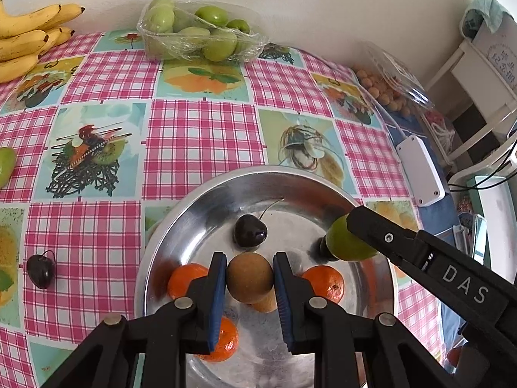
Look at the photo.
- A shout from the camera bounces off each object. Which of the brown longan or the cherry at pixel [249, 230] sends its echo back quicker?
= the brown longan
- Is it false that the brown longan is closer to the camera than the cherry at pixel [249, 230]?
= no
